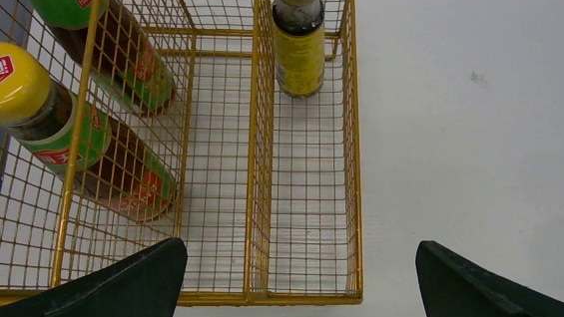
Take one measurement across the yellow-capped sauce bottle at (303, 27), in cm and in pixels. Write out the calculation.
Actual span ≈ 3.5 cm
Endpoints: (274, 27), (323, 27)
Span in pixels = 323 − 274 = 49 px
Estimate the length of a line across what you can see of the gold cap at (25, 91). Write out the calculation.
Actual span ≈ 2.8 cm
Endpoints: (25, 51), (25, 119)
Span in pixels = 119 − 51 = 68 px
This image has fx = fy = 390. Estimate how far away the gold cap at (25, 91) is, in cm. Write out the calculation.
Depth = focal length × actual span ÷ span in pixels = 390 × 2.8 ÷ 68 = 16.1 cm
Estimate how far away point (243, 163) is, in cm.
38.8
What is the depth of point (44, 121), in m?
0.17
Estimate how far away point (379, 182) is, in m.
0.39
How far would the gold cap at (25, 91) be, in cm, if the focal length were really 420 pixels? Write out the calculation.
Depth = focal length × actual span ÷ span in pixels = 420 × 2.8 ÷ 68 = 17.3 cm
